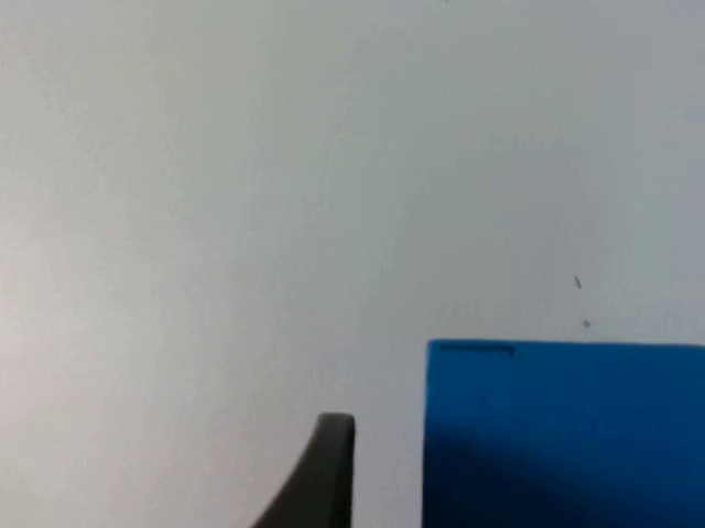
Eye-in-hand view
### Which is at less depth: the point at column 690, row 210 or the blue cube at column 562, row 435?
The blue cube at column 562, row 435

### From the camera's point of view, is the point at column 685, row 231 or the point at column 65, row 359 farther away?
The point at column 65, row 359

### Let me know the depth of the point at column 171, row 490.
About 185 millimetres

### depth of the point at column 597, row 327
About 168 millimetres

### Length of the straight line joining the blue cube at column 562, row 435 and the point at column 525, row 387?
About 10 millimetres

